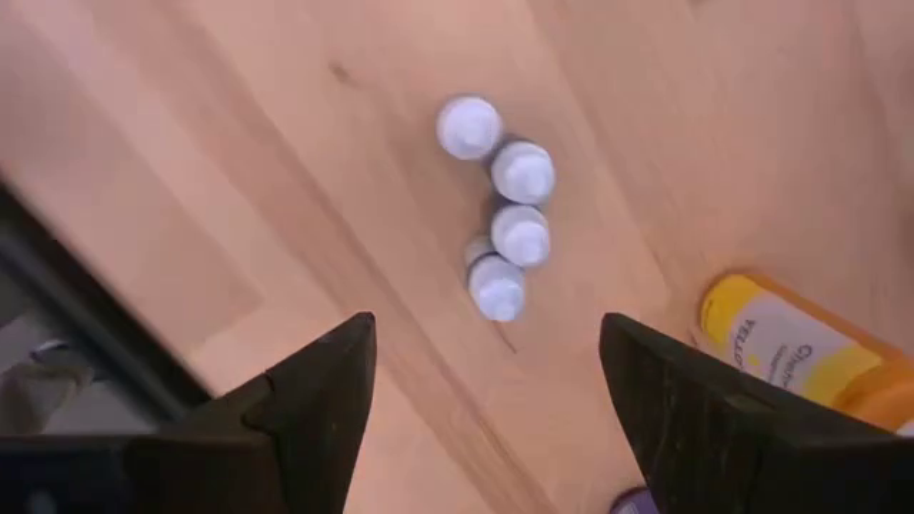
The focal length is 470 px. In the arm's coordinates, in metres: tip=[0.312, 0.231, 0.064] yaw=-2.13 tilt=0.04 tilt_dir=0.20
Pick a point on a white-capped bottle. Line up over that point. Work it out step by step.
White-capped bottle: pixel (496, 277)
Going straight down, the gripper lands at: (492, 280)
Offset right in the picture ≈ 0.001 m
Offset up in the picture ≈ 0.001 m
Picture right, in the arm's axes = (cos(yaw), sin(yaw)) = (cos(-2.13), sin(-2.13)) = (-0.531, -0.848)
Picture up, in the arm's axes = (-sin(yaw), cos(yaw)) = (0.848, -0.531)
Move = offset right · picture right + offset up · picture up = 0.001 · (-0.531, -0.848) + 0.001 · (0.848, -0.531) = (0.000, -0.001) m
Target = tip + move = (0.312, 0.231) + (0.000, -0.001) = (0.312, 0.230) m
Distance to move = √(0.000² + (-0.001)²) = 0.001 m
Lined up to begin with (within 0.02 m)? 0.001 < 0.02, so yes
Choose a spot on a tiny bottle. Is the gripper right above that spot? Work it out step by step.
Tiny bottle: pixel (519, 222)
Going straight down, the gripper lands at: (492, 280)
Offset right in the picture ≈ 0.007 m
Offset up in the picture ≈ 0.019 m
Picture right, in the arm's axes = (cos(yaw), sin(yaw)) = (cos(-2.13), sin(-2.13)) = (-0.531, -0.848)
Picture up, in the arm's axes = (-sin(yaw), cos(yaw)) = (0.848, -0.531)
Move = offset right · picture right + offset up · picture up = 0.007 · (-0.531, -0.848) + 0.019 · (0.848, -0.531) = (0.012, -0.016) m
Target = tip + move = (0.312, 0.231) + (0.012, -0.016) = (0.324, 0.215) m
Distance to move = √(0.012² + (-0.016)²) = 0.02000 m
Lined up (within 0.02 m)? 0.02000 ≥ 0.02, so no
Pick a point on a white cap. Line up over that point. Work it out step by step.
White cap: pixel (467, 116)
Going straight down, the gripper lands at: (492, 280)
Offset right in the picture ≈ -0.009 m
Offset up in the picture ≈ 0.048 m
Picture right, in the arm's axes = (cos(yaw), sin(yaw)) = (cos(-2.13), sin(-2.13)) = (-0.531, -0.848)
Picture up, in the arm's axes = (-sin(yaw), cos(yaw)) = (0.848, -0.531)
Move = offset right · picture right + offset up · picture up = -0.009 · (-0.531, -0.848) + 0.048 · (0.848, -0.531) = (0.045, -0.018) m
Target = tip + move = (0.312, 0.231) + (0.045, -0.018) = (0.357, 0.213) m
Distance to move = √(0.045² + (-0.018)²) = 0.048 m
Lined up to begin with (within 0.02 m)? 0.048 ≥ 0.02, so no
